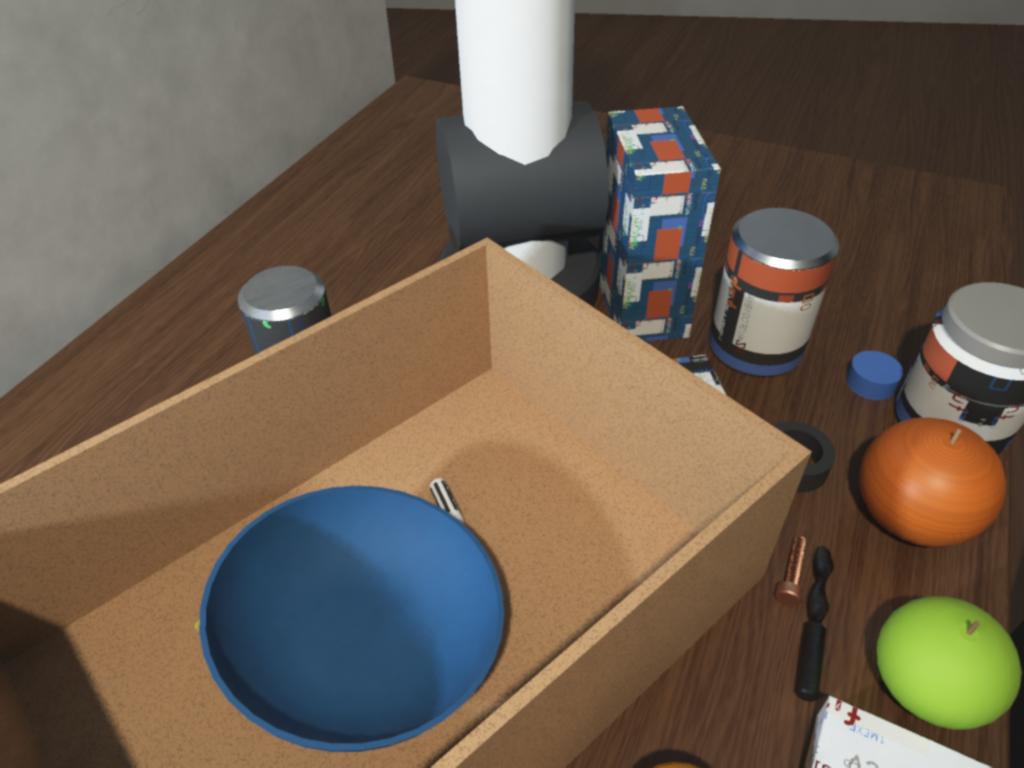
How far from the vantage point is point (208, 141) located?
0.767 meters

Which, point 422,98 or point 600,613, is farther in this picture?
point 422,98

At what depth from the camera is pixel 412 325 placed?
1.747 feet

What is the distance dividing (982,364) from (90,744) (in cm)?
56.6

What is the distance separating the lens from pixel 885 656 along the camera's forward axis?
1.361ft

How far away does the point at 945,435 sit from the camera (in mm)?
470

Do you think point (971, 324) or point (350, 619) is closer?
point (350, 619)

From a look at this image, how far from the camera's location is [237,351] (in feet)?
2.116

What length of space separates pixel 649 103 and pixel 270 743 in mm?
2638

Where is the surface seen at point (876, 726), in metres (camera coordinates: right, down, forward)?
(0.184, 0.173, 0.397)

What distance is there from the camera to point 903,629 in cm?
40.9

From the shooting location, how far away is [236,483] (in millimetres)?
501

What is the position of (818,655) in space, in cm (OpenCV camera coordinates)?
(17.1, 15.2, 44.0)

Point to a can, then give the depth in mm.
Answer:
(771, 290), 552 mm

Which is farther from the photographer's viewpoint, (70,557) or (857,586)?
(857,586)

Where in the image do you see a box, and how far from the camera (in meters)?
(655, 220), 0.562 meters

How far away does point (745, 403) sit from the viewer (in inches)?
23.38

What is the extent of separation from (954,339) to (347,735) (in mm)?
433

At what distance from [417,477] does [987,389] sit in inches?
14.80
